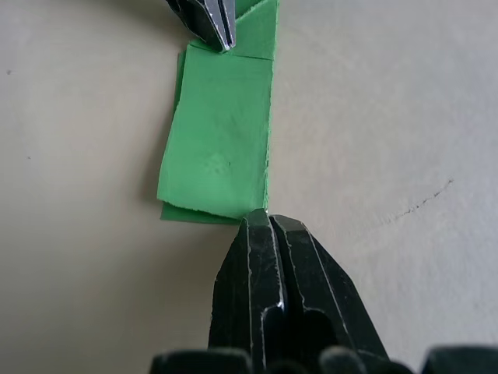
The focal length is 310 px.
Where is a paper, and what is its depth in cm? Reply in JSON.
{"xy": [213, 178], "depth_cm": 11.1}
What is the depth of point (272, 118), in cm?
12.3
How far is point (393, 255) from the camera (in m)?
0.110
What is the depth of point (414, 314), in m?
0.102
